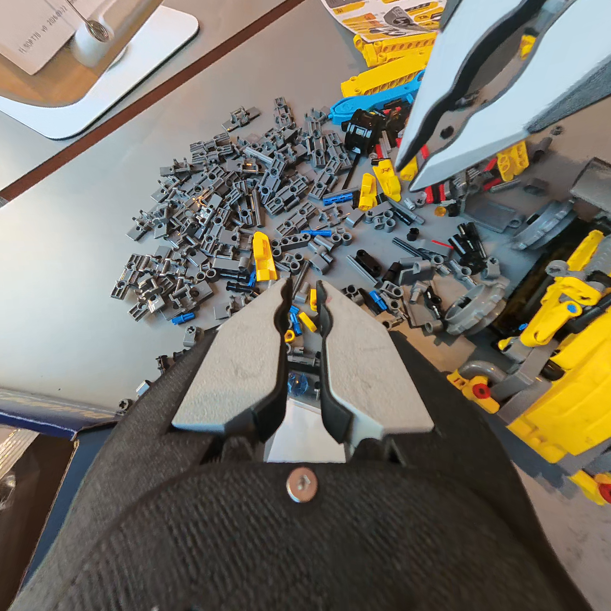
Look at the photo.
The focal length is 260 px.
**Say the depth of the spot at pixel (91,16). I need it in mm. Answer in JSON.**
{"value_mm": 179}

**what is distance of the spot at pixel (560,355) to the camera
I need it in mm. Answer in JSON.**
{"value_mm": 125}

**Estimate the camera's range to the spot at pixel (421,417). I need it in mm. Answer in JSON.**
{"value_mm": 66}

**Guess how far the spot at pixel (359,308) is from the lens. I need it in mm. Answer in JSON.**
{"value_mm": 106}

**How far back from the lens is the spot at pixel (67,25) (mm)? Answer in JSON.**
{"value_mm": 178}

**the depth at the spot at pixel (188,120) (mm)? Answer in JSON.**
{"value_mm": 258}

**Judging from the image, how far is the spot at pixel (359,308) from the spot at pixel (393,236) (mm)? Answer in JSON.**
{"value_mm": 119}

